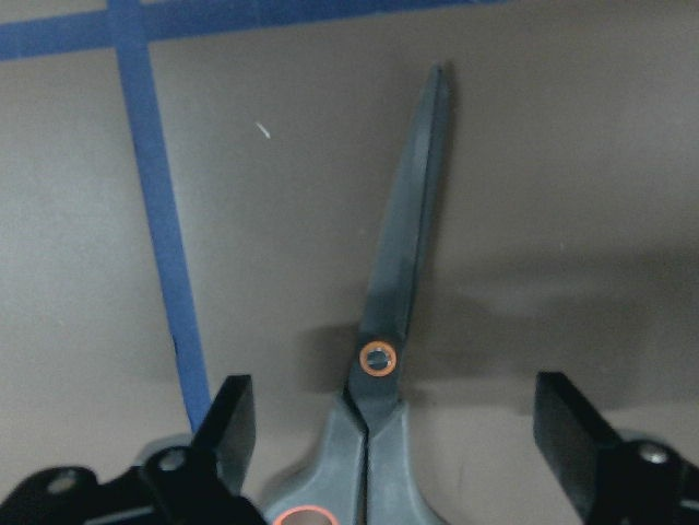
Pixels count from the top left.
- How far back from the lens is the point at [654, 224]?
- 5.4 inches
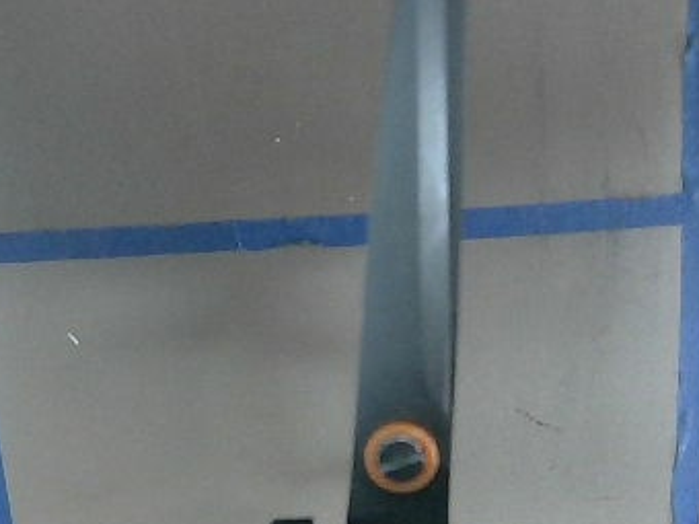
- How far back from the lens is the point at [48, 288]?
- 12.0 inches
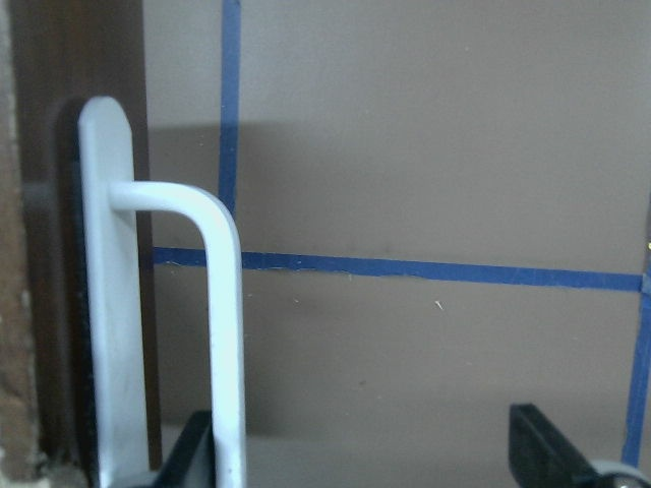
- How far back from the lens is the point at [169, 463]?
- 4.5 inches
